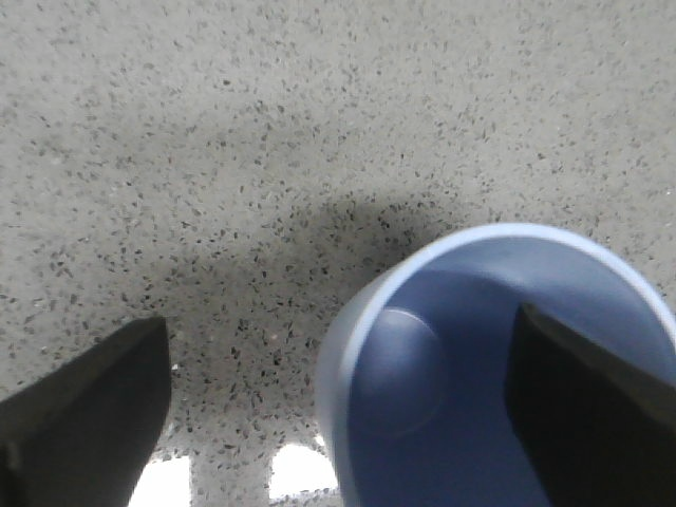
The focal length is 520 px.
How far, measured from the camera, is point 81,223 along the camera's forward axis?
195mm

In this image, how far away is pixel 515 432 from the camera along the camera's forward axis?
102mm

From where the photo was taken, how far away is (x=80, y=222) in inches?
7.66

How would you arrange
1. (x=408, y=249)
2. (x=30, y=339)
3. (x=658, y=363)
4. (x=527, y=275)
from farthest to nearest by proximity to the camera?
1. (x=408, y=249)
2. (x=30, y=339)
3. (x=527, y=275)
4. (x=658, y=363)

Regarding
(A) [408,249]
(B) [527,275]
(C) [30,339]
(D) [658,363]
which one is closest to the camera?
(D) [658,363]

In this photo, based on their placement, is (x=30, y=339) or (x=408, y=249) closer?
(x=30, y=339)

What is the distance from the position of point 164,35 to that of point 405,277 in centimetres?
16.6

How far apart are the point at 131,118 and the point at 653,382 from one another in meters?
0.193

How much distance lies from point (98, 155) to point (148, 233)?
0.036 metres

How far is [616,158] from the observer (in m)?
0.242

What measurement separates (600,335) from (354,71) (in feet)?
0.487

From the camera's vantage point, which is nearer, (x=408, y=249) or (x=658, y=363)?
(x=658, y=363)

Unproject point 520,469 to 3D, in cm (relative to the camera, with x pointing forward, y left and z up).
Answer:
(14.7, -5.1, -6.7)

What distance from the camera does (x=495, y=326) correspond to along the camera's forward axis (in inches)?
6.83

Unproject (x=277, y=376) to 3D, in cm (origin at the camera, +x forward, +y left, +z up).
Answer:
(19.7, 2.3, -5.6)

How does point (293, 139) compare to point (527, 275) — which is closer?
point (527, 275)

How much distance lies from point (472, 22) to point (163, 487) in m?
0.231

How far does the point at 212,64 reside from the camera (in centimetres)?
21.6

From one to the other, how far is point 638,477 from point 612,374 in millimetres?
14

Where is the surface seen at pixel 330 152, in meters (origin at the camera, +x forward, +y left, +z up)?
(0.217, 0.004, 0.033)

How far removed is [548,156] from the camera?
0.236 metres

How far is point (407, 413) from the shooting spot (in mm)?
203

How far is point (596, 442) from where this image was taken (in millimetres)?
79
